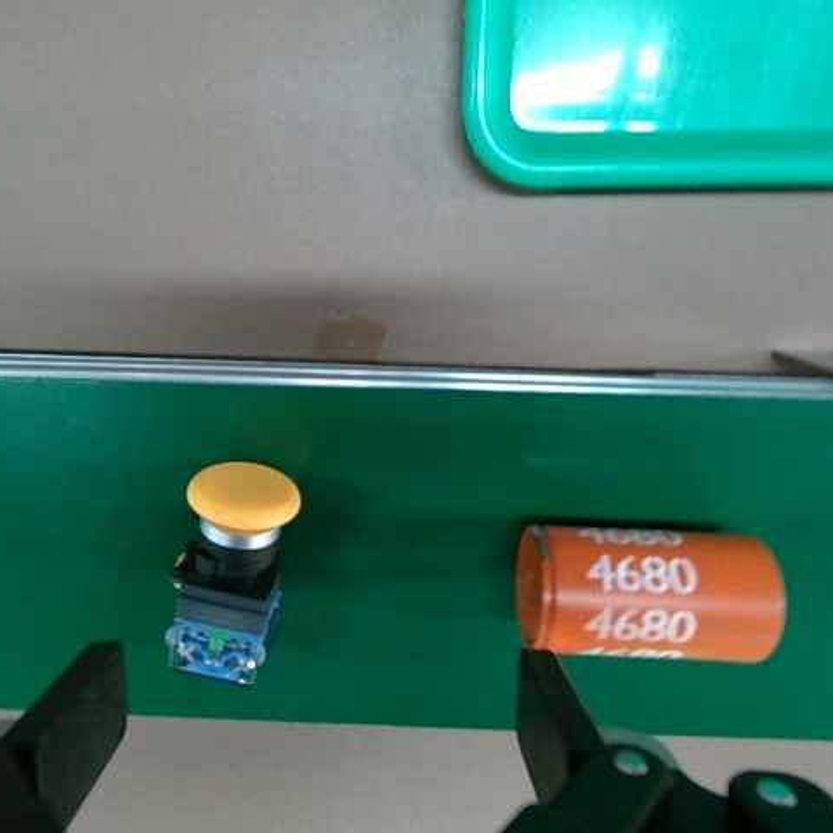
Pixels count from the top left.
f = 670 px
Q1. Does the green tray at 608,94 appear somewhere other than right of the photo's centre?
A1. No

Q2. Turning the picture 90 degrees anticlockwise into portrait, which half would hold the yellow button at 247,498, the bottom or top?
A2. Bottom

